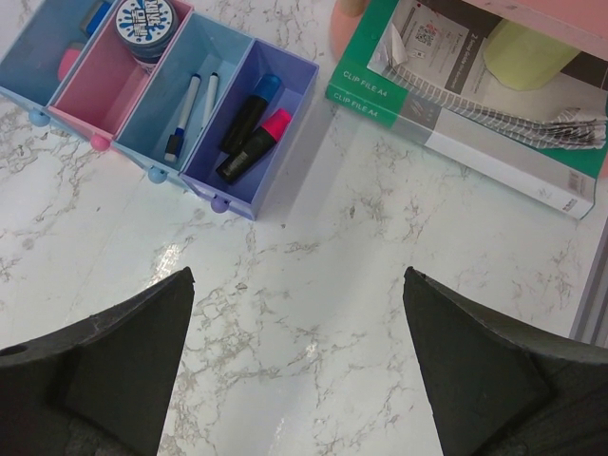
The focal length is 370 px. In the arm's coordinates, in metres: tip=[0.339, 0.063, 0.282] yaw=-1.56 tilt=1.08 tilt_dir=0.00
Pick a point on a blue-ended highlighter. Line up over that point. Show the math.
Blue-ended highlighter: pixel (176, 140)
Where the gripper would land: (294, 298)
Offset right in the picture ≈ -0.134 m
Offset up in the picture ≈ 0.176 m
Picture right, in the arm's axes = (cos(yaw), sin(yaw)) = (cos(-1.56), sin(-1.56)) = (0.011, -1.000)
Picture up, in the arm's axes = (-sin(yaw), cos(yaw)) = (1.000, 0.011)
Move = offset right × picture right + offset up × picture up = -0.134 × (0.011, -1.000) + 0.176 × (1.000, 0.011) = (0.175, 0.136) m
Goal = tip + move = (0.339, 0.063) + (0.175, 0.136) = (0.514, 0.199) m
Length of the move = √(0.175² + 0.136²) = 0.222 m
Lined up before the move (within 0.02 m)? 0.222 ≥ 0.02, so no
